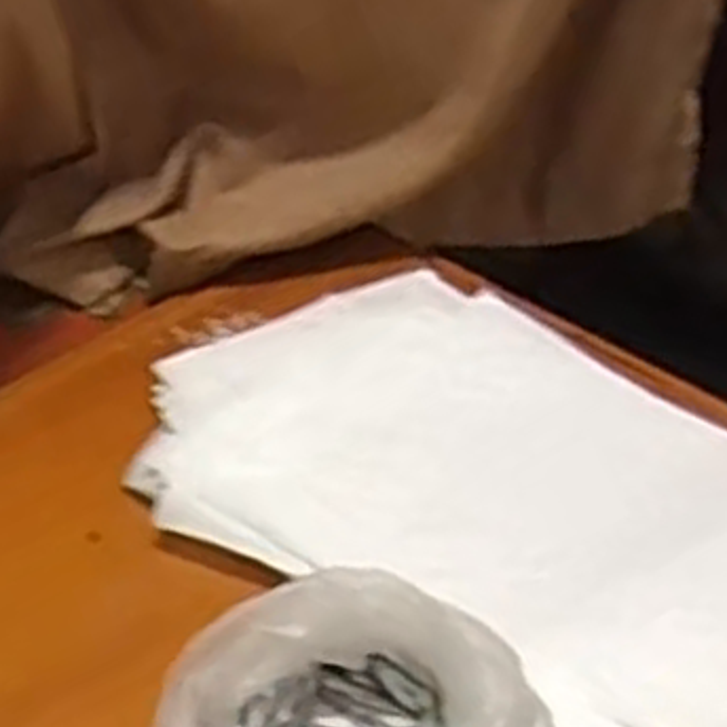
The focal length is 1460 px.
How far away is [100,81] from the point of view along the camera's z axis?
1040 mm

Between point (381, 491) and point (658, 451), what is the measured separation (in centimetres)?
17.0

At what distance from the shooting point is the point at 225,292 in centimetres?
105.7

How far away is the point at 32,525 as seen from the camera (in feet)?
2.841

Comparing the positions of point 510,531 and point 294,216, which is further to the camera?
point 294,216

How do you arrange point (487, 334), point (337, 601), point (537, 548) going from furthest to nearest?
point (487, 334)
point (537, 548)
point (337, 601)

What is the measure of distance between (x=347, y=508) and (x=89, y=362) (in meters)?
0.244

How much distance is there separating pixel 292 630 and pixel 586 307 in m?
1.254

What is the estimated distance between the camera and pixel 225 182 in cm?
107.8

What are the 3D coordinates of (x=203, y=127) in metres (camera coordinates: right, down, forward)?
(-0.117, -0.172, 1.074)

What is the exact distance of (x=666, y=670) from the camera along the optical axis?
747 millimetres

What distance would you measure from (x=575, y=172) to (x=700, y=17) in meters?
0.153

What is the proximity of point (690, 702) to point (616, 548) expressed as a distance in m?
0.121

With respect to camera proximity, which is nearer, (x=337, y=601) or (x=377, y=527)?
(x=337, y=601)

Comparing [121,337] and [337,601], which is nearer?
[337,601]

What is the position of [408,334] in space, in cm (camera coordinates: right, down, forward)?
(2.9, -1.8, 97.4)

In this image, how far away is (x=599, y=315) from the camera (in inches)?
73.77

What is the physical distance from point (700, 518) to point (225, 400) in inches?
11.66

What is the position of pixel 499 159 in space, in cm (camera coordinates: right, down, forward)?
(11.3, -17.0, 125.1)

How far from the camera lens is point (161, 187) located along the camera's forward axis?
1058 mm

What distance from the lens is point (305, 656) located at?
0.687 metres

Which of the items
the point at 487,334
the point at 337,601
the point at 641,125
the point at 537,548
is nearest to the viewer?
the point at 337,601

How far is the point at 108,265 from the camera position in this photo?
105.8cm
